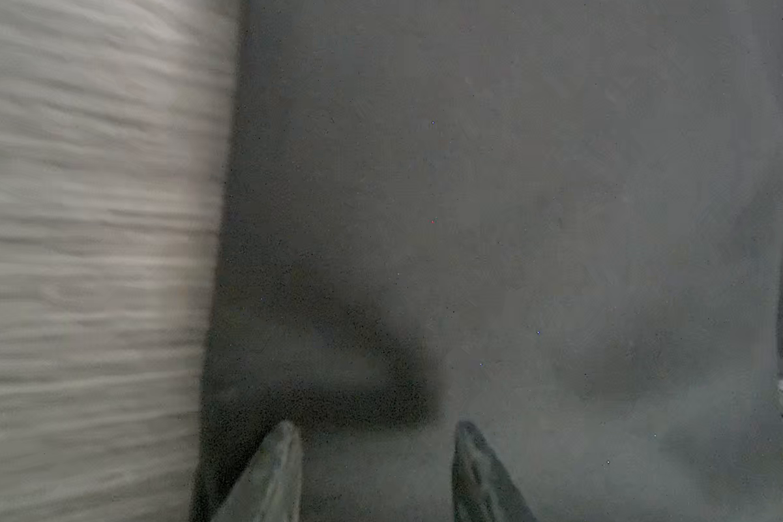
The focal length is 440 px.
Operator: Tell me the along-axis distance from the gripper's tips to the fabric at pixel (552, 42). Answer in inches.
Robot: Around 2 in.
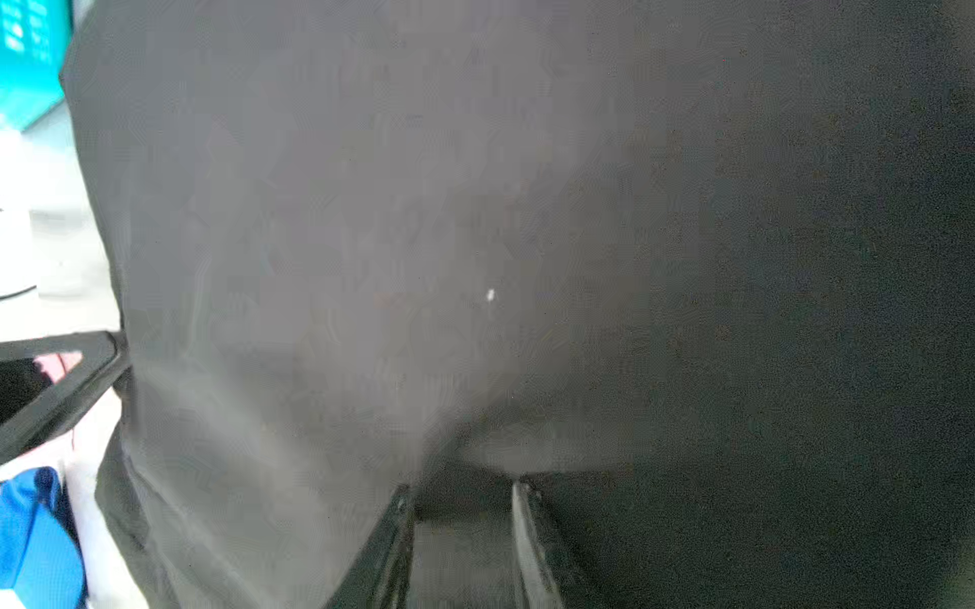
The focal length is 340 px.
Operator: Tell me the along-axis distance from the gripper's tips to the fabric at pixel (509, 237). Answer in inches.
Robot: Around 1 in.
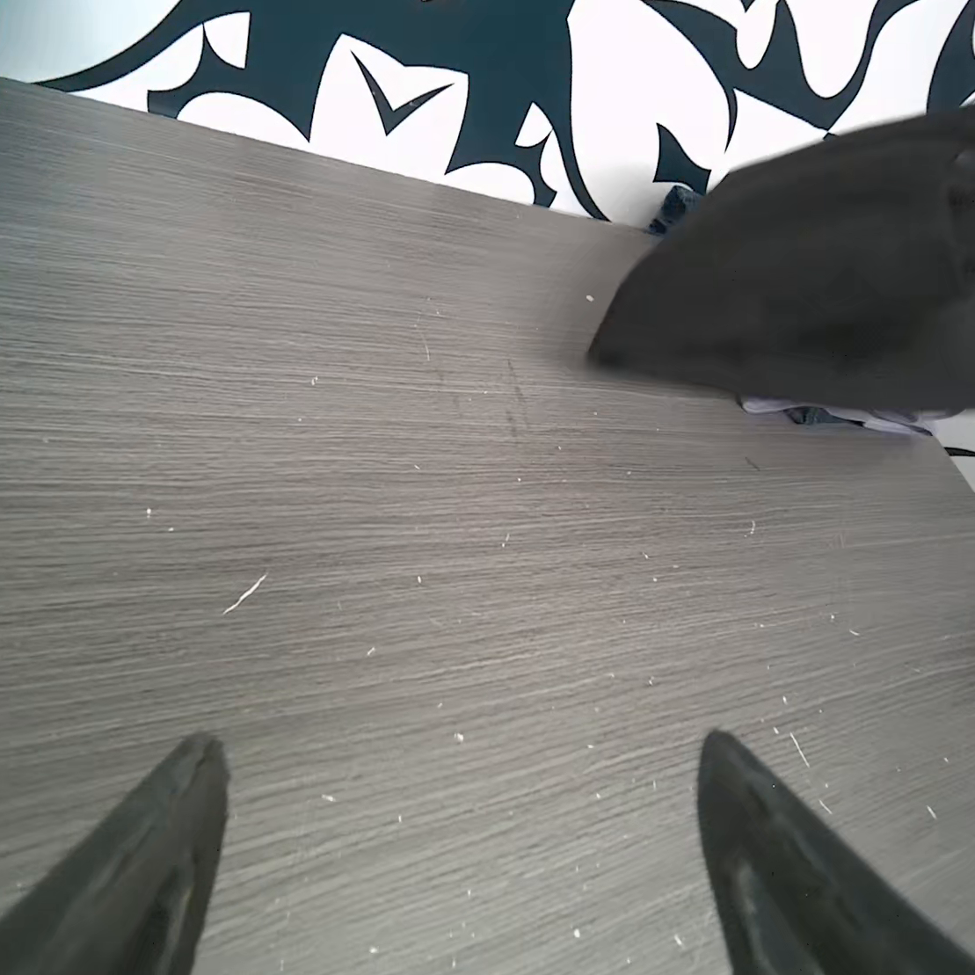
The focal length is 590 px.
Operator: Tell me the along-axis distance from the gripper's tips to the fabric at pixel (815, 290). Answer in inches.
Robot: Around 10 in.
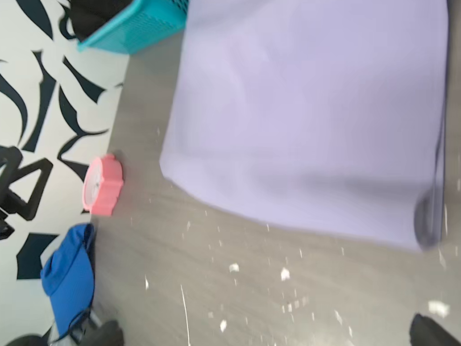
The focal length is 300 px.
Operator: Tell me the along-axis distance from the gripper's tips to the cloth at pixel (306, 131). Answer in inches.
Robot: Around 9 in.
